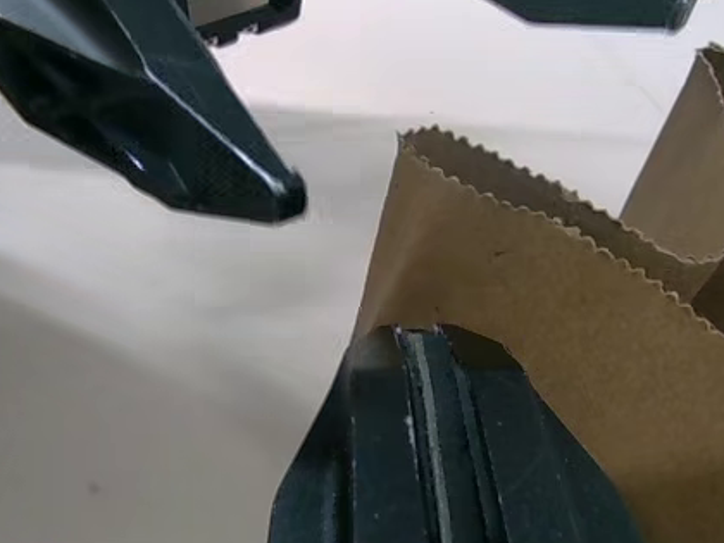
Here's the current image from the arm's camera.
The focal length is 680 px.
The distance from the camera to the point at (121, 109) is 8.7 centimeters.
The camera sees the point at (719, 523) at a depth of 8.1 centimeters.
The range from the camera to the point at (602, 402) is 8.6 centimeters.
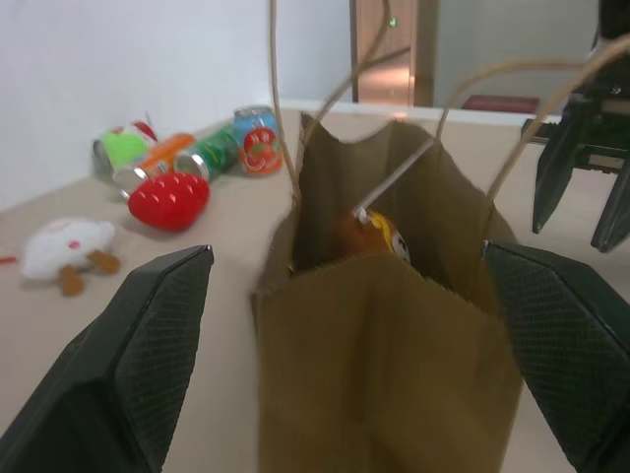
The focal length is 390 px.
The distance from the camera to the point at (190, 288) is 8.5 centimeters.
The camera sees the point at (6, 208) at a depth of 55.4 centimeters.
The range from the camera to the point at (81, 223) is 40.2 centimeters.
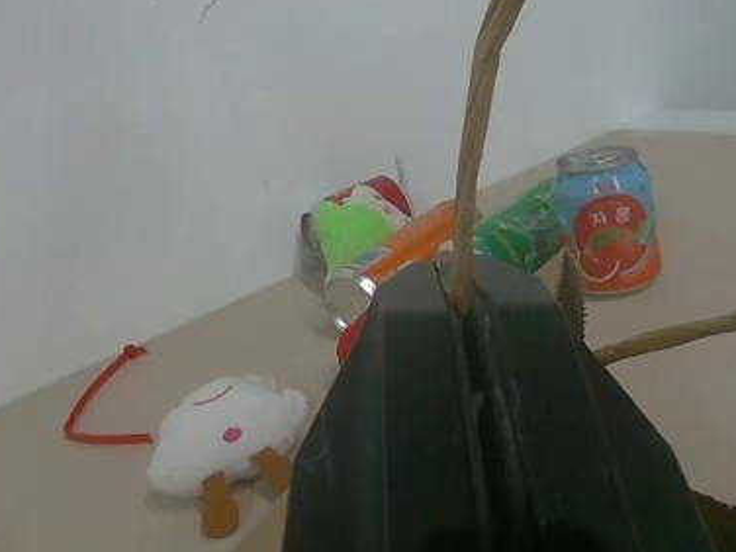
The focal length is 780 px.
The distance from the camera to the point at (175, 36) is 62.8 centimeters.
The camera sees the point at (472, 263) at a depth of 8.7 centimeters.
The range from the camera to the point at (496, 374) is 6.8 centimeters.
